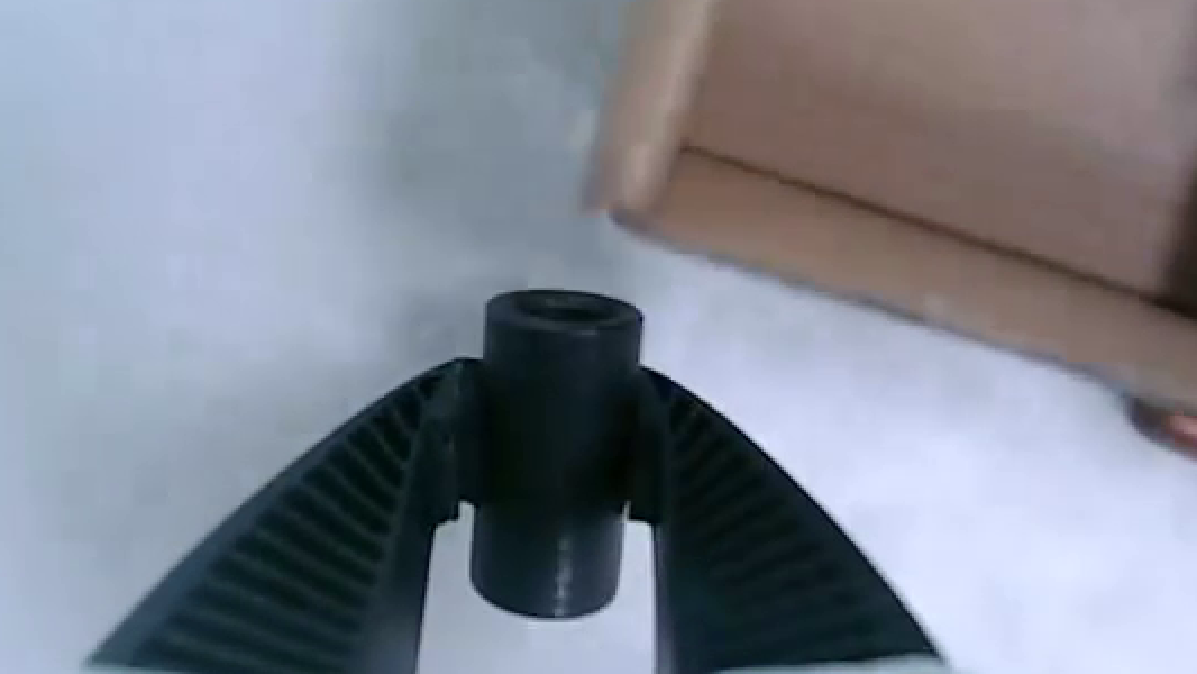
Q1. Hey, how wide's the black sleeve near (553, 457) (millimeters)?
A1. 19

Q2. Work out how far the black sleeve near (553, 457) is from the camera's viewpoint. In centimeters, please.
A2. 12.0

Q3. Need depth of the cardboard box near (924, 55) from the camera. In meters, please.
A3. 0.124

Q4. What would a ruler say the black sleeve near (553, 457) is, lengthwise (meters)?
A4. 0.041

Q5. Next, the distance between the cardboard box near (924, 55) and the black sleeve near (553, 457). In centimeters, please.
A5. 6.6

